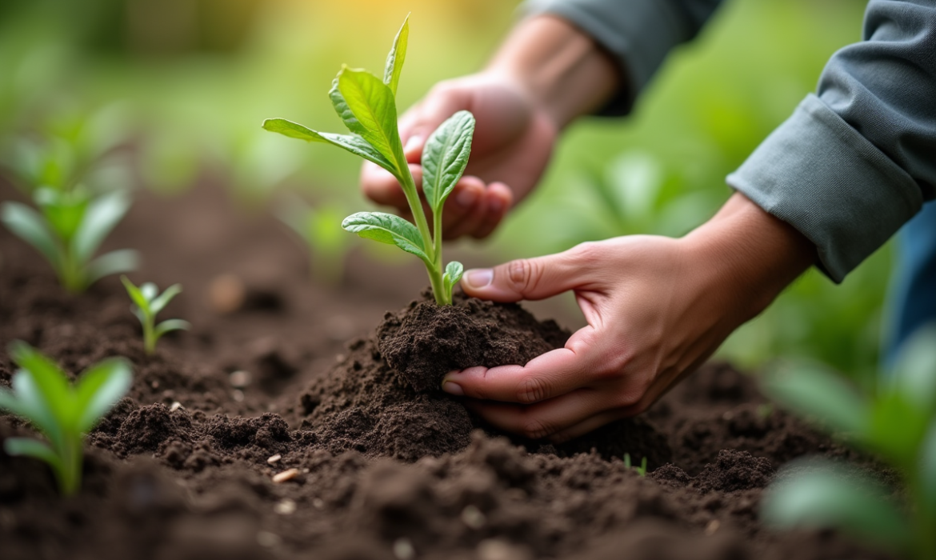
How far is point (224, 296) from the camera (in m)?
0.916
